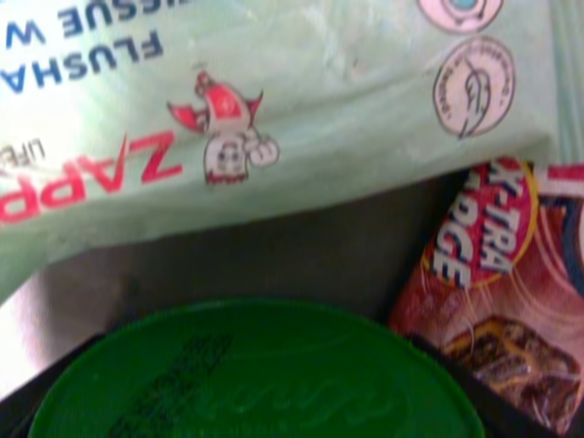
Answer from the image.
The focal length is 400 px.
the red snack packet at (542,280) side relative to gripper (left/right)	Right
